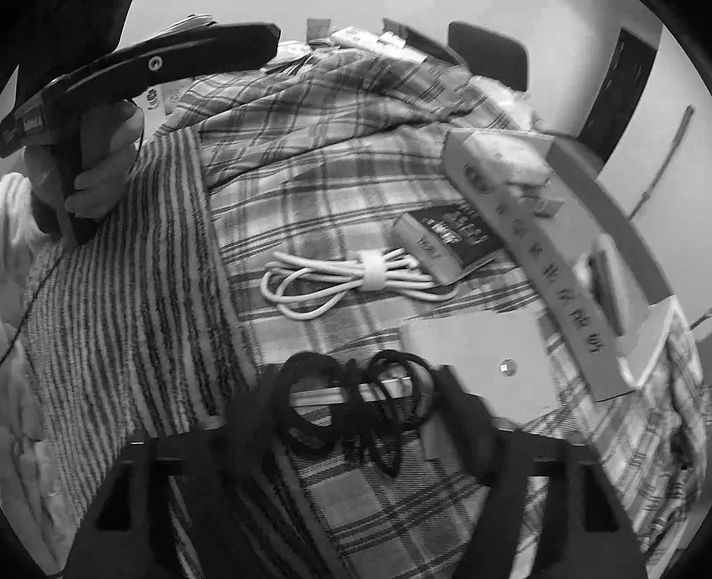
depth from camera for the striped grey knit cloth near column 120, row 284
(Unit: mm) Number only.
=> 112
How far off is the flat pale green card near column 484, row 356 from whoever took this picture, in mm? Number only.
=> 138
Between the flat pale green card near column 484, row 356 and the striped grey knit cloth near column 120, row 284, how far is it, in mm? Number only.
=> 210
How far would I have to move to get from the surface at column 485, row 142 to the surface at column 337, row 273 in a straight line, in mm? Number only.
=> 165
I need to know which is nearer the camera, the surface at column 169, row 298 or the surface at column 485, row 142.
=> surface at column 169, row 298
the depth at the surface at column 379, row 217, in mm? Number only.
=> 190
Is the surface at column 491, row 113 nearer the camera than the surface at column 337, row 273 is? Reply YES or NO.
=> NO
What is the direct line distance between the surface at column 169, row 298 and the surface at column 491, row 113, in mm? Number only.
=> 381
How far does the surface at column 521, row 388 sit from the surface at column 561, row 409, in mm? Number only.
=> 40
